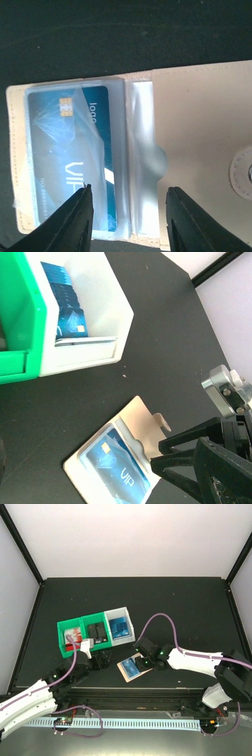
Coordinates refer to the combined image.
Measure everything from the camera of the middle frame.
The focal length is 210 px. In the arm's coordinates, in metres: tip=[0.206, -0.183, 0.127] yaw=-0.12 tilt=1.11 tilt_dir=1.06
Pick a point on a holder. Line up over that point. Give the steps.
Holder: pixel (140, 419)
Where the gripper would land: (16, 471)
Error right in the picture ≈ 0.158 m
Error up in the picture ≈ 0.078 m
Picture right, in the arm's axes = (cos(yaw), sin(yaw)) = (cos(-0.12), sin(-0.12)) = (0.993, -0.120)
Picture up, in the arm's axes = (-sin(yaw), cos(yaw)) = (0.120, 0.993)
Move = error right × picture right + error up × picture up = 0.158 × (0.993, -0.120) + 0.078 × (0.120, 0.993) = (0.166, 0.058) m
Target = tip + move = (0.206, -0.183) + (0.166, 0.058) = (0.372, -0.125) m
Length of the move = √(0.166² + 0.058²) = 0.176 m
Lined up already (within 0.02 m)? 0.176 ≥ 0.02, so no
